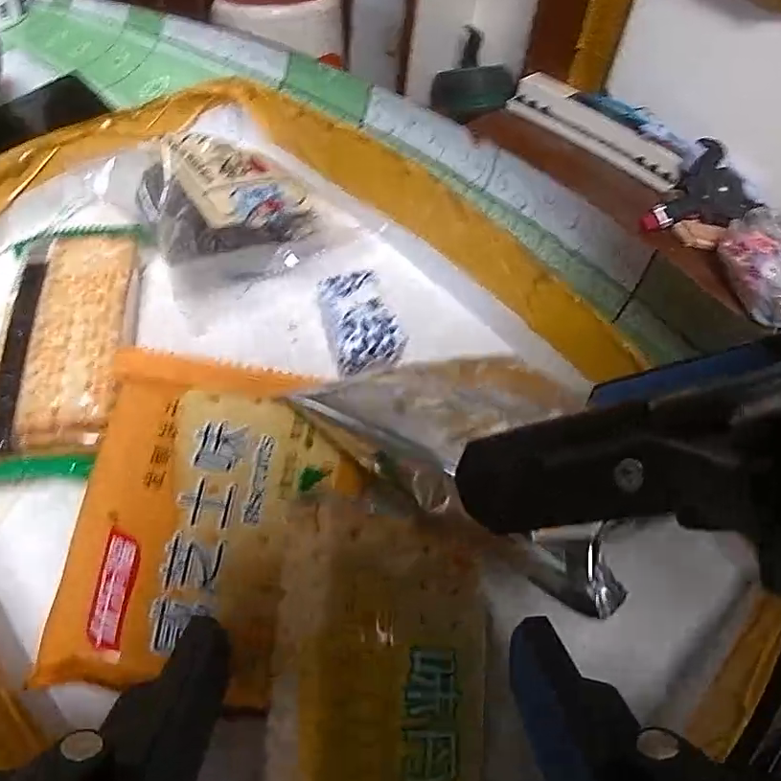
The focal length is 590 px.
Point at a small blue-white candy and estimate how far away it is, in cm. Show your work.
Position in the image: (361, 319)
Edges: (326, 332), (392, 310)
Apparent size = sqrt((392 - 326)^2 + (332 - 310)^2) = 70 px
True size: about 2.2 cm
Distance from the camera = focal length * true size / apparent size = 590 * 2.2 / 70 = 18.5 cm
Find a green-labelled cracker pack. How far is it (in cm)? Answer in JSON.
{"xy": [376, 741], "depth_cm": 10.9}
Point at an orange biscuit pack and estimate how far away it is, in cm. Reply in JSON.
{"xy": [174, 520], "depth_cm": 13.4}
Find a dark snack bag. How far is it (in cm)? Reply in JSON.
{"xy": [232, 204], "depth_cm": 17.3}
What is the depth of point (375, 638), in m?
0.119
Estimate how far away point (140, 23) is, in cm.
29.4
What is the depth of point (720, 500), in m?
0.069
